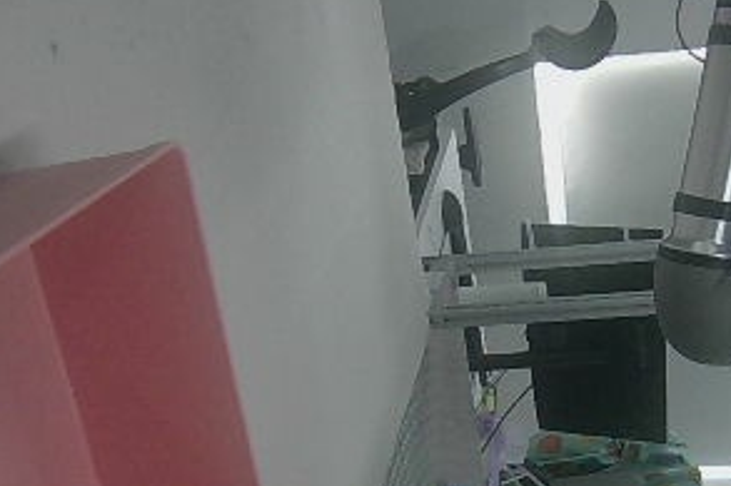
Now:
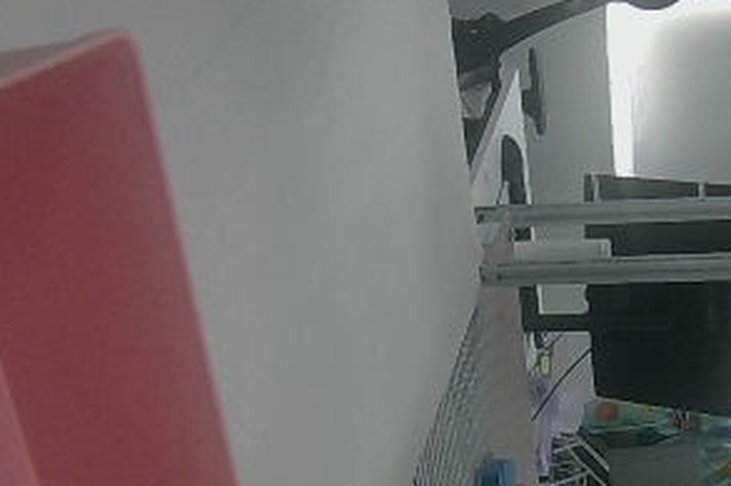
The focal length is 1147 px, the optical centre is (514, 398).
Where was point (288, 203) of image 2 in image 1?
[268, 260]
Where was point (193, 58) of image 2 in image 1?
[194, 146]
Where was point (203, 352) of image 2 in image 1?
[232, 377]
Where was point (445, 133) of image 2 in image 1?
[393, 193]
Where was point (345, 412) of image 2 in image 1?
[320, 439]
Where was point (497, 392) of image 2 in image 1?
[448, 425]
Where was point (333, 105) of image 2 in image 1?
[300, 176]
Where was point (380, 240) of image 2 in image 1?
[342, 290]
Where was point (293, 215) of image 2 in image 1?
[272, 271]
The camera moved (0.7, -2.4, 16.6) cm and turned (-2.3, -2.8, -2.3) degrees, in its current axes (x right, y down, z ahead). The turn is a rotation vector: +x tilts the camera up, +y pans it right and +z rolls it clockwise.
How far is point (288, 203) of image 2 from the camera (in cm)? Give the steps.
Match in image 1: (268, 260)
Lens distortion: small
Corrected for the turn = (268, 260) rotated by (2.3, 2.8, 2.3) degrees = (331, 206)
Disparity in x = 331 - 288 = 43 px
Pixels from centre = 331 - 514 = -183 px
Depth = (focal length · move right - pixels from centre · move ahead) / disparity = (1147 · 0.7 - (-183) · 16.6) / 43 = (802.9 - (-3037.8)) / 43 = 3840.7 / 43 = 89.3 cm
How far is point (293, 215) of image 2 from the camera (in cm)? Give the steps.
Match in image 1: (272, 271)
Lens distortion: small
Corrected for the turn = (272, 271) rotated by (2.3, 2.8, 2.3) degrees = (335, 217)
Disparity in x = 335 - 293 = 42 px
Pixels from centre = 335 - 514 = -179 px
Depth = (focal length · move right - pixels from centre · move ahead) / disparity = (1147 · 0.7 - (-179) · 16.6) / 42 = (802.9 - (-2971.4)) / 42 = 3774.3 / 42 = 89.9 cm
